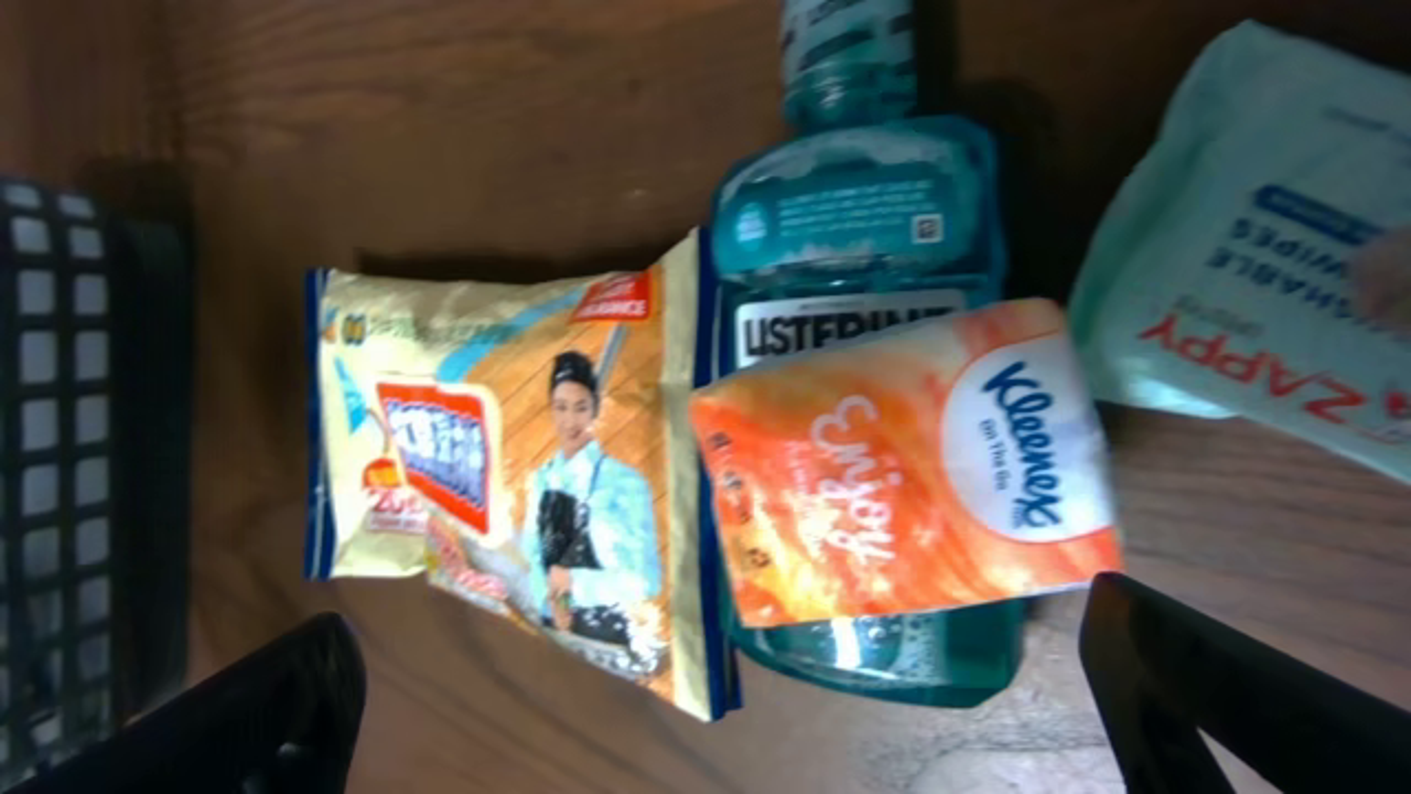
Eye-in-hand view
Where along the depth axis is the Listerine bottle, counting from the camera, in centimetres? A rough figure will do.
16
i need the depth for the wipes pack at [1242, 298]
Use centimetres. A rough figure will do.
12
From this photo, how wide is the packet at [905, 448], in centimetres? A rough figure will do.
7
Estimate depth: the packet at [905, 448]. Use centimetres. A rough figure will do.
13
